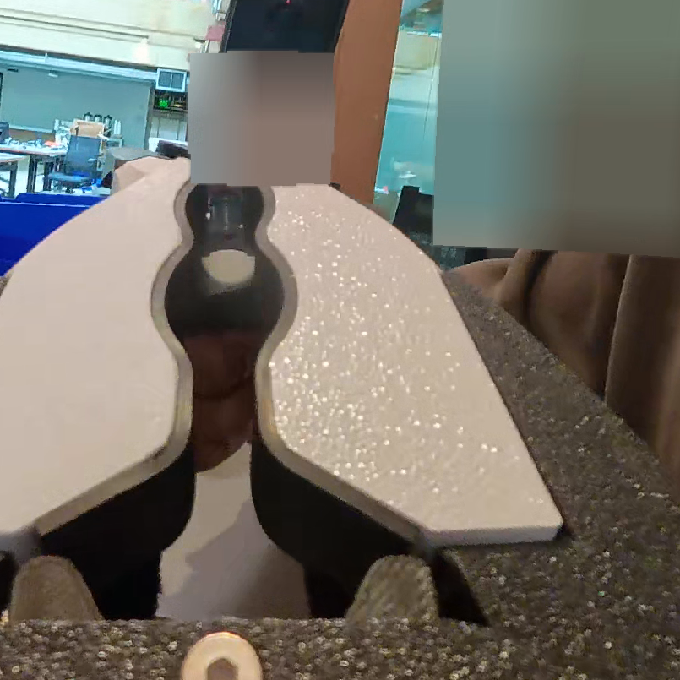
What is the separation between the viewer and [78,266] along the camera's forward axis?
91 mm

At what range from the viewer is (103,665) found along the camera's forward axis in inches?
2.10

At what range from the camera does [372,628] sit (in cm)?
5.9

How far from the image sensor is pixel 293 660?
56mm

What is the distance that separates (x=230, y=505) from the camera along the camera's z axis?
39.7 cm

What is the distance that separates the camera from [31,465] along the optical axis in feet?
0.225

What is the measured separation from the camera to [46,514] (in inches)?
2.56

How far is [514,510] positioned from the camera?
2.88 inches

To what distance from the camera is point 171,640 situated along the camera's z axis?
0.182ft
